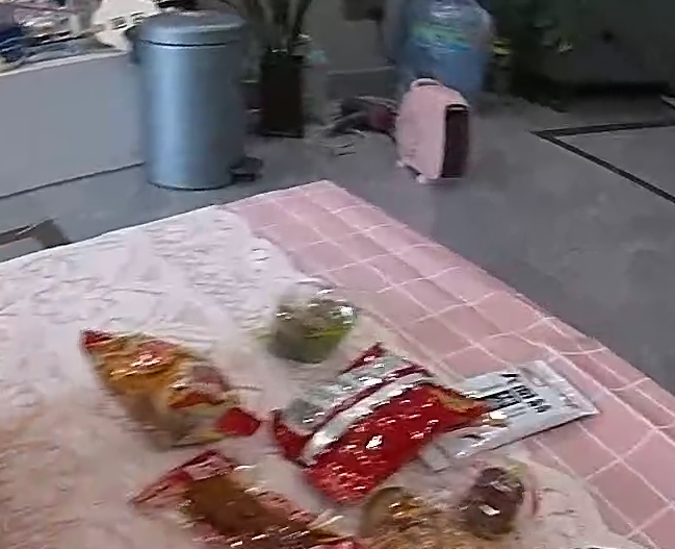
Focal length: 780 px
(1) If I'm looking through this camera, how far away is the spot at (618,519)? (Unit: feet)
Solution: 1.3 ft
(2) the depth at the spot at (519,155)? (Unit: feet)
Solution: 7.4 ft
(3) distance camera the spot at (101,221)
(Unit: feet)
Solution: 5.3 ft
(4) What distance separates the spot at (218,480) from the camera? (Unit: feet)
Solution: 1.3 ft
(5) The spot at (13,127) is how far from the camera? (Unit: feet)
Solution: 5.4 ft
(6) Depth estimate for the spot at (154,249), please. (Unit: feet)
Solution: 2.1 ft
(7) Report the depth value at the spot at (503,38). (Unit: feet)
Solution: 9.4 ft
